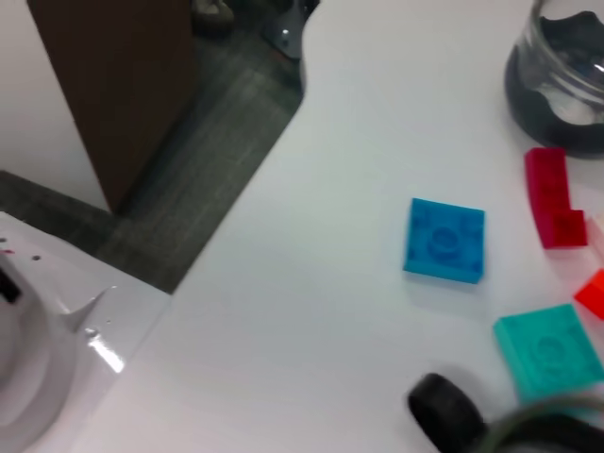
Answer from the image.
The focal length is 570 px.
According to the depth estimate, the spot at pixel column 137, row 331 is sixty-nine centimetres from the camera.
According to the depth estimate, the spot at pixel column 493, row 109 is twenty-nine centimetres from the camera.
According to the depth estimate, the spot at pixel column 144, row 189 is one hundred seven centimetres from the camera.
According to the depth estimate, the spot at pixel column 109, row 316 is sixty-nine centimetres from the camera.
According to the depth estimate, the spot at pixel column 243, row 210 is twenty-five centimetres from the camera.
